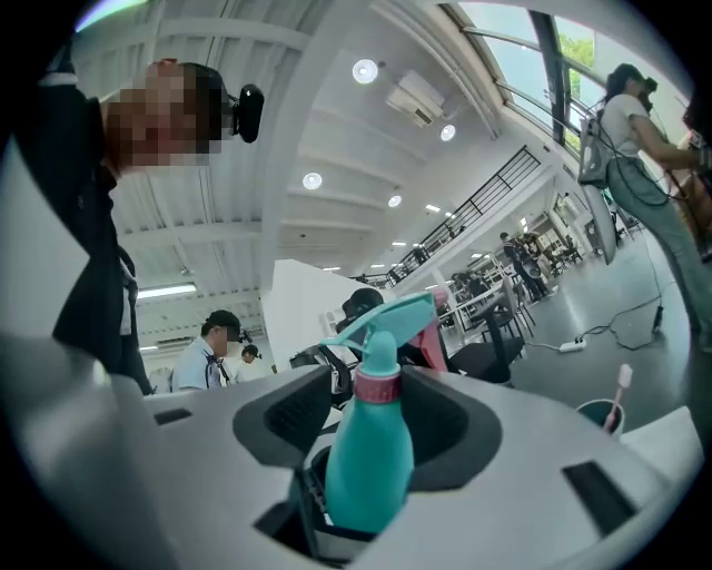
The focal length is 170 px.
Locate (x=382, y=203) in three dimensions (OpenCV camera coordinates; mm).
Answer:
(789, -3267, 6471)

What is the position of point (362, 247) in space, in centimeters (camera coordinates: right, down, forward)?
(-3.3, -172.5, 808.9)

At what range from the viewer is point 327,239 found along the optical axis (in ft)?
23.108

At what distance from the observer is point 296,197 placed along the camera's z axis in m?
4.937

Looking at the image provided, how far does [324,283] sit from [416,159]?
5.278 m

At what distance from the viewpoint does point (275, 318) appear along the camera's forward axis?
2.911 metres

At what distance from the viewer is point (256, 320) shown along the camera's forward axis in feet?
14.152

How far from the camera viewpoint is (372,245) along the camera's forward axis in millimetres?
7897

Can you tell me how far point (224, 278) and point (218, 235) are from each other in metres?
1.315

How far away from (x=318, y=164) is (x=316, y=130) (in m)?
1.011

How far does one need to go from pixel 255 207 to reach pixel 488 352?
2507 mm

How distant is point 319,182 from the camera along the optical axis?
155.69 inches

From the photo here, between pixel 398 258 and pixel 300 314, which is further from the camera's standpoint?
pixel 398 258

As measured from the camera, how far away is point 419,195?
608.2cm

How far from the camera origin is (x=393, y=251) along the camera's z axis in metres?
7.775

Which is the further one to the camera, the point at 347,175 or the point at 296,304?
the point at 347,175

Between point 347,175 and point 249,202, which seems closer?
point 249,202
